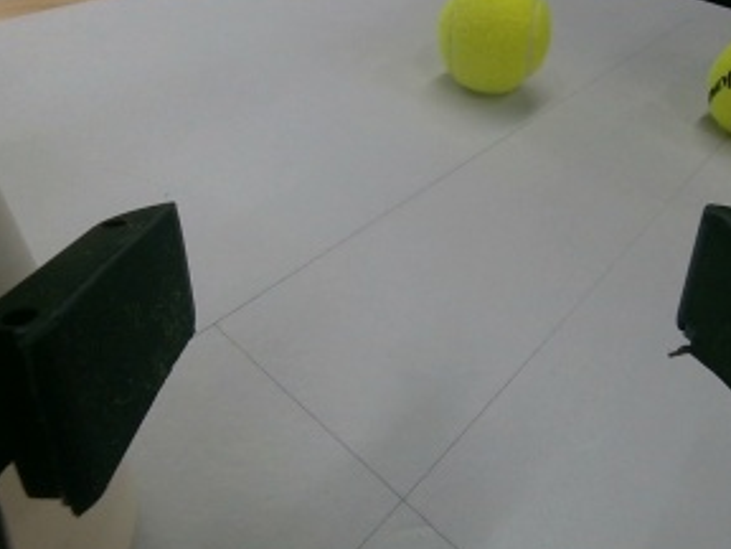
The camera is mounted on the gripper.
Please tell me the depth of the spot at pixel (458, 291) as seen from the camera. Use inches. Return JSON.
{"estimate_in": 8.2}
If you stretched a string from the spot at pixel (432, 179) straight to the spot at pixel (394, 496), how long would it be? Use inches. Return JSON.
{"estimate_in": 6.2}
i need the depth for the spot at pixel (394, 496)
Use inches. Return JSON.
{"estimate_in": 5.8}
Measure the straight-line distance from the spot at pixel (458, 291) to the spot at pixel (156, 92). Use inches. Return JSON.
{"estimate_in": 7.9}
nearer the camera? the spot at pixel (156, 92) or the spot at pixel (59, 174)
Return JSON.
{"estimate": "spot at pixel (59, 174)"}
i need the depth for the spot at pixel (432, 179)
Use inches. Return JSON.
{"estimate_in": 10.3}
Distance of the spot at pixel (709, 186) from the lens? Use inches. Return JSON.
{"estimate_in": 11.1}
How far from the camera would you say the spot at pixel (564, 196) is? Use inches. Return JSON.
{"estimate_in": 10.3}
